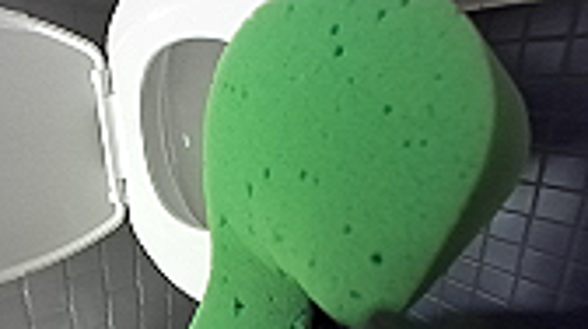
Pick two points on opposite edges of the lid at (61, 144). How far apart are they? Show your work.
Physical span ≈ 32.5 cm
Edge pixels: (61, 29), (61, 257)
Apparent span = 257 - 29 = 228 px
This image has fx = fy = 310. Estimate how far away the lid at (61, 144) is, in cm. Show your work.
Distance from the camera = focal length * physical span / apparent span = 310 * 32.5 / 228 = 44.2 cm
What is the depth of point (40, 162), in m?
0.43
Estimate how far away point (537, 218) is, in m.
0.46
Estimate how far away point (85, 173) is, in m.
0.46
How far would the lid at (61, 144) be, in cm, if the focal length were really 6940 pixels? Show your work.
Distance from the camera = focal length * physical span / apparent span = 6940 * 32.5 / 228 = 989.3 cm
